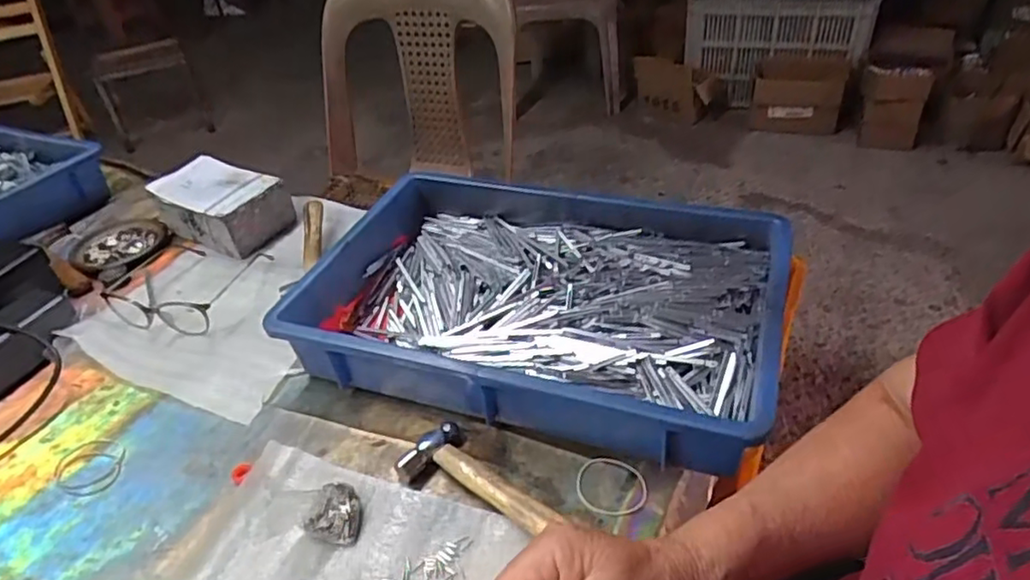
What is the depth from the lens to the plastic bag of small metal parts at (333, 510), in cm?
49.3
